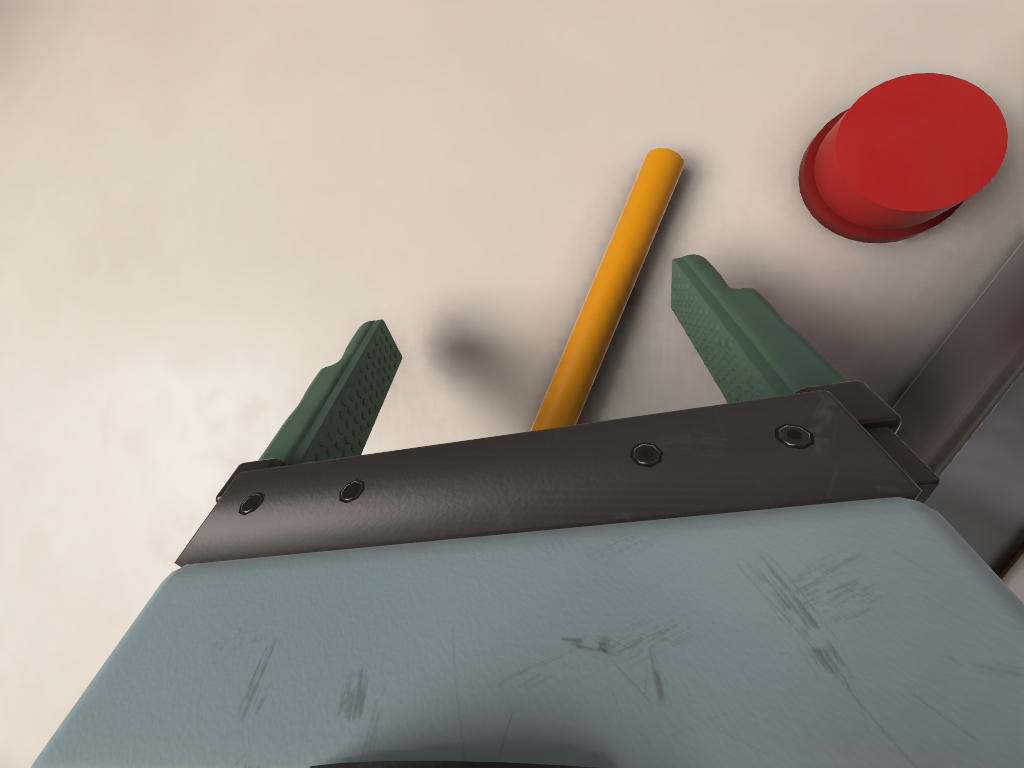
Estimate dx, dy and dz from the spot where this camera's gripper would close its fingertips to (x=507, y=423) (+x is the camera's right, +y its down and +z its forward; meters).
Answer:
(-0.007, 0.045, 0.018)

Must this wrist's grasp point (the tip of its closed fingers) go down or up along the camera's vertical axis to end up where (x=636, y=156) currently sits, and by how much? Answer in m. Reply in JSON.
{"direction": "up", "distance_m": 0.072}

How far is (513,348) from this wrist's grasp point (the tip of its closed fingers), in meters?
0.024

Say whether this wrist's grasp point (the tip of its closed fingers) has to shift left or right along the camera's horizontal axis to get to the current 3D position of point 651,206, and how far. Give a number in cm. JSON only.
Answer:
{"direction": "right", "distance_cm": 5.0}

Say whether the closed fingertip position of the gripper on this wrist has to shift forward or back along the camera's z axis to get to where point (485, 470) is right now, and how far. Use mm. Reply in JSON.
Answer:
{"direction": "back", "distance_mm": 86}

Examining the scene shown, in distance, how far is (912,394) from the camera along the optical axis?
0.435ft

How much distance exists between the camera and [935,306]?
142 millimetres

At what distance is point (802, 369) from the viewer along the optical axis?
0.264 ft

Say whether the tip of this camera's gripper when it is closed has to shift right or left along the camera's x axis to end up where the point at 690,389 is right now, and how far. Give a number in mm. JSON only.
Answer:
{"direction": "right", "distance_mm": 68}

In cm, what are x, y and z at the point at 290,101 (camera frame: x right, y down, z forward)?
(-11.9, -15.2, 20.5)

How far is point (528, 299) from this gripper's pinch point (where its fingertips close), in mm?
24

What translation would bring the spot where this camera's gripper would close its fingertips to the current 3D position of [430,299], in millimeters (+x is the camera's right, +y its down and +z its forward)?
(-43, -12, 30)

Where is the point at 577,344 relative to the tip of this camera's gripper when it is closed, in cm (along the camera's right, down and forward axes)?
(2.1, 1.2, 0.0)

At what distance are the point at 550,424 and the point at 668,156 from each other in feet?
0.376

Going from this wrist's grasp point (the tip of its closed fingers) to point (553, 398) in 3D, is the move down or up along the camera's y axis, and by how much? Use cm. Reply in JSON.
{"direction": "down", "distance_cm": 3.4}

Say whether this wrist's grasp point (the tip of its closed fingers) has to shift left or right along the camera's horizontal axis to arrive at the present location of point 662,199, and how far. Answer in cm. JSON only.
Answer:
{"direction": "right", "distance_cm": 5.5}

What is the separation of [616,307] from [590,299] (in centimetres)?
1.1

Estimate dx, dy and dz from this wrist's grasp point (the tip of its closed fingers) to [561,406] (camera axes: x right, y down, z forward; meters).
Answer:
(0.015, 0.037, -0.001)

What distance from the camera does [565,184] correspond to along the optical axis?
172 mm
